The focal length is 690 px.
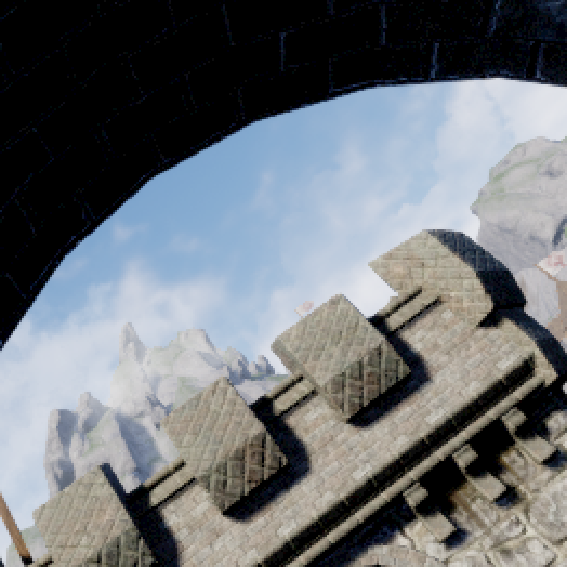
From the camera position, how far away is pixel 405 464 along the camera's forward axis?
447 inches

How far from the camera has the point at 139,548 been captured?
415 inches

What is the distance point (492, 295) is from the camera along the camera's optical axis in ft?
40.3

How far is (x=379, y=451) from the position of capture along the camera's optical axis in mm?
11434

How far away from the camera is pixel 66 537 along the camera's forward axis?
34.7 ft

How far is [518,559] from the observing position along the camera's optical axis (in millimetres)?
10929

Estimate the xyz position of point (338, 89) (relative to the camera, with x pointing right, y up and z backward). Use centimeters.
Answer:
(17, 70, -259)

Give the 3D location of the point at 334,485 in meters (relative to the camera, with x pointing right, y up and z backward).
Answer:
(0.68, -3.20, -11.20)

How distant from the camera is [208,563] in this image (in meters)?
10.7

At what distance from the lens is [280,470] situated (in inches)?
439

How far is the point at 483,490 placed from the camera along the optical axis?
37.2ft

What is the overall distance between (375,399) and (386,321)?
5.27 ft

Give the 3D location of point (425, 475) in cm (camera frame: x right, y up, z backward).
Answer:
(206, -299, -1130)
